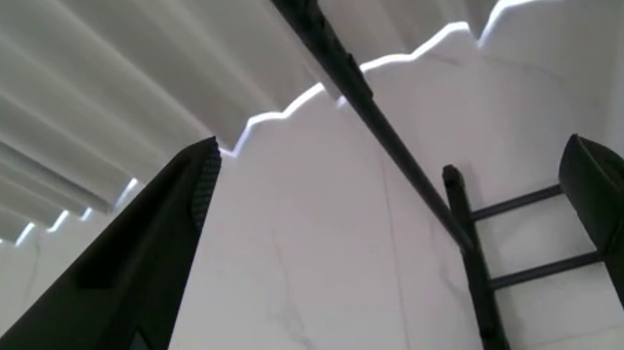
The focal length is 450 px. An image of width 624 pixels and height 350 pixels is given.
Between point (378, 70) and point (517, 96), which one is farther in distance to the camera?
point (378, 70)

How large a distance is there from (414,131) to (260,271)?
50.0cm

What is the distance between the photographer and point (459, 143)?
3.153ft

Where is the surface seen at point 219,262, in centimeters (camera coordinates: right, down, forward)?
(-23.3, 22.5, 117.7)

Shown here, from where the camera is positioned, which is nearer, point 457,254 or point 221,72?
point 457,254

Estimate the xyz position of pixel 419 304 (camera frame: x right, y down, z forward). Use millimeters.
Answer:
(206, 244, 828)

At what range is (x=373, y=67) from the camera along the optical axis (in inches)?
48.91

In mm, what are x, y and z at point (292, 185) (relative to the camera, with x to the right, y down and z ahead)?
(-47, 28, 1181)

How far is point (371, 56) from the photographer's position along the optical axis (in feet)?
3.99

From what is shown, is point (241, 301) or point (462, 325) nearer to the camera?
point (462, 325)

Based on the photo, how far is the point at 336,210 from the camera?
1055 mm

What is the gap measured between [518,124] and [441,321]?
44.1 cm

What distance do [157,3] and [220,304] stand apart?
0.74 meters

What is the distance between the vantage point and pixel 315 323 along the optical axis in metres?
0.93

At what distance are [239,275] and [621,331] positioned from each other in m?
0.80

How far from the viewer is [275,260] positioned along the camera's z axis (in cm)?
107.8

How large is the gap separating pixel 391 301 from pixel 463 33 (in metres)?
0.71

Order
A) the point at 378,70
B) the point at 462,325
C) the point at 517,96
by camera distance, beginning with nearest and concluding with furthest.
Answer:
1. the point at 462,325
2. the point at 517,96
3. the point at 378,70

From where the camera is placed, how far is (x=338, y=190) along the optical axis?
1083 millimetres

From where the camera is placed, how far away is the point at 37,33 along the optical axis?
1.11 meters

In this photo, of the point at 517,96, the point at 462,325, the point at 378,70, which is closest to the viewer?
the point at 462,325

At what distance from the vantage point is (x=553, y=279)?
714mm

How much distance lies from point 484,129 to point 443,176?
0.15m
